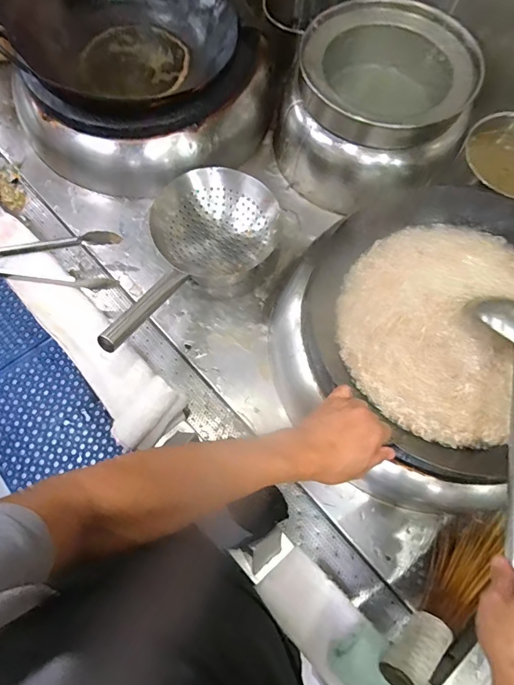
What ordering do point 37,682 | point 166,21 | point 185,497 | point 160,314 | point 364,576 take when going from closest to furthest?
point 37,682, point 185,497, point 364,576, point 160,314, point 166,21

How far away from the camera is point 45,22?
87.0cm

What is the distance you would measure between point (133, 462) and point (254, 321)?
0.461 metres

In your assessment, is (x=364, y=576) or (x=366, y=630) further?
(x=364, y=576)

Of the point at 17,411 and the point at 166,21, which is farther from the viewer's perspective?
the point at 17,411

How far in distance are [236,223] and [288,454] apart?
549 mm

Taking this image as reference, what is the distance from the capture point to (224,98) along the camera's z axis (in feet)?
2.771

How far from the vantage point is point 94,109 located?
805 mm

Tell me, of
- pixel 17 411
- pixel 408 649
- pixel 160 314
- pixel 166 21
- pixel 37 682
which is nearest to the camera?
pixel 37 682

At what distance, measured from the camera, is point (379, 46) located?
34.43 inches

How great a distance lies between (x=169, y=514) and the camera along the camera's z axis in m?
0.354

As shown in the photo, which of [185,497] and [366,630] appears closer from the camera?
[185,497]

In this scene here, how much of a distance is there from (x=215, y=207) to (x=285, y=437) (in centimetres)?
56.3

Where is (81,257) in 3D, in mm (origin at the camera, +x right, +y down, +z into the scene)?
(-357, -168, 830)

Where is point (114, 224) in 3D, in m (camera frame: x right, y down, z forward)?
(-0.295, -0.238, 0.851)

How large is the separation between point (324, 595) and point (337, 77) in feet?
3.227

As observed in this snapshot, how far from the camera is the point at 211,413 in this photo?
72.8cm

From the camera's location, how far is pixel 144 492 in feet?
1.154

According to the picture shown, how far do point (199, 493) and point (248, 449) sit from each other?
6.8 centimetres

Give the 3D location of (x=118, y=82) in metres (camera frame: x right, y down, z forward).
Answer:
(-0.293, -0.536, 0.890)

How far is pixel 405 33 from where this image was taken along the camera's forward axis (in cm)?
84.8

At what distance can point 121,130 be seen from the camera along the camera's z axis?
0.807 metres

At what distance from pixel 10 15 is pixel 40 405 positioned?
3.764ft
